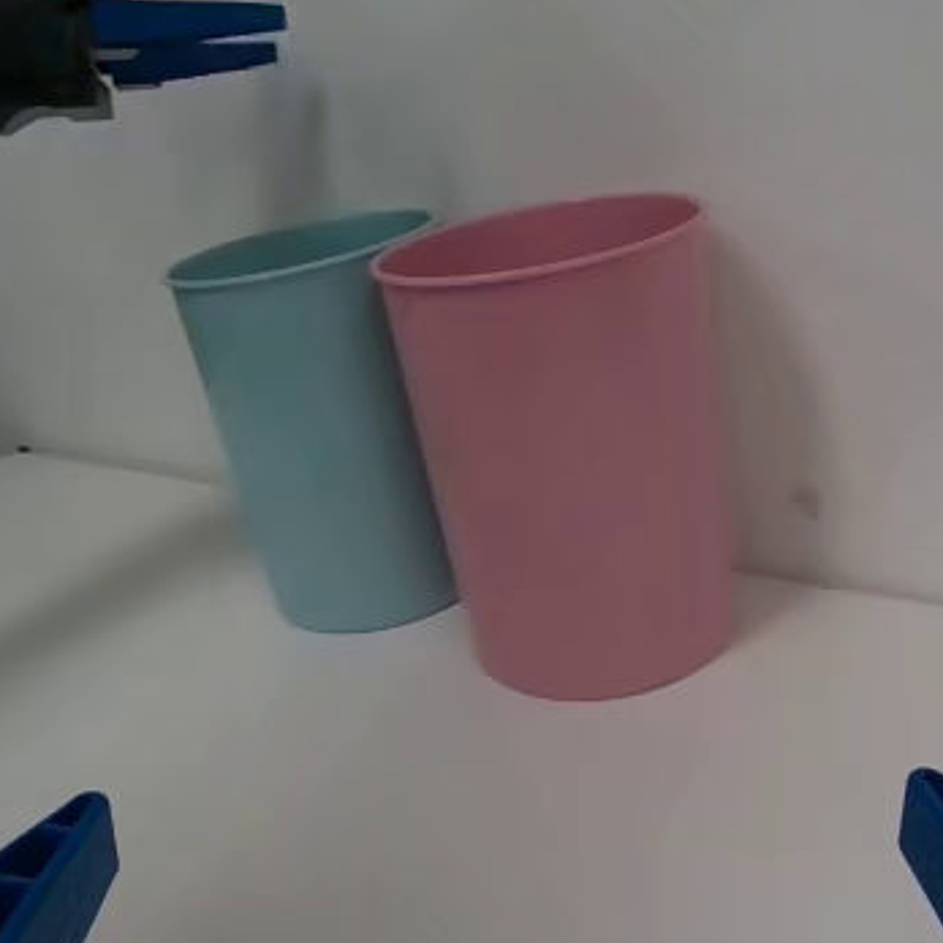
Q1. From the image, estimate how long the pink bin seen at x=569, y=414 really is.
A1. Approx. 0.268 metres

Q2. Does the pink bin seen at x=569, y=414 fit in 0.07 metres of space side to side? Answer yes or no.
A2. No

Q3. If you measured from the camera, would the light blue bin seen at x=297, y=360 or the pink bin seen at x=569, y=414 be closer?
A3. The pink bin

